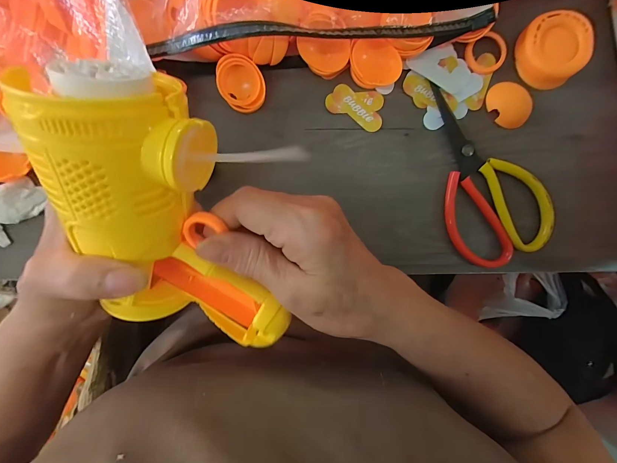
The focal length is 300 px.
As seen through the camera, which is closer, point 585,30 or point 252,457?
point 252,457

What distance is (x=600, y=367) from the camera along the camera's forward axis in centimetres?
45.1

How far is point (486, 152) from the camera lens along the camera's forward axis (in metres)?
0.266

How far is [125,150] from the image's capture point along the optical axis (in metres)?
0.115

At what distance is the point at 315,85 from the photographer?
0.860 feet

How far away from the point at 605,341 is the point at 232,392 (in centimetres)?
56.9

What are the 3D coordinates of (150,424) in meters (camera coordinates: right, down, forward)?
(-0.079, 0.097, 0.149)

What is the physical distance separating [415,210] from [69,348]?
284 millimetres

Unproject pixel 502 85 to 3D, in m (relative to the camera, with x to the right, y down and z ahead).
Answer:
(0.174, -0.131, 0.263)

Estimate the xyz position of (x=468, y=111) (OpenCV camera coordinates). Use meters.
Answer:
(0.147, -0.109, 0.268)

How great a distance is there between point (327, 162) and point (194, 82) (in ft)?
0.449

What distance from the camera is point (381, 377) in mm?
182

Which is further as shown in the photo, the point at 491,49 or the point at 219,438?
the point at 491,49

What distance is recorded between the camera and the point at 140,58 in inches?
8.49

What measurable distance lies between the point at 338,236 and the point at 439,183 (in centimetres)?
17.2

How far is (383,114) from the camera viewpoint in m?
0.266

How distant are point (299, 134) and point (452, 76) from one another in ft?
0.485

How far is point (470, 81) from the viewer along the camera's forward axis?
0.265 metres

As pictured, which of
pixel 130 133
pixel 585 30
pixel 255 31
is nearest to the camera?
pixel 130 133

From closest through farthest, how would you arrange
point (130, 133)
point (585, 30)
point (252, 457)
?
point (130, 133)
point (252, 457)
point (585, 30)

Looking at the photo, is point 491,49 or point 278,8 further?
point 491,49

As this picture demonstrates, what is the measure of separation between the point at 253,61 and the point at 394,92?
0.410 ft

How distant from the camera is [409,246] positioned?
0.900 ft
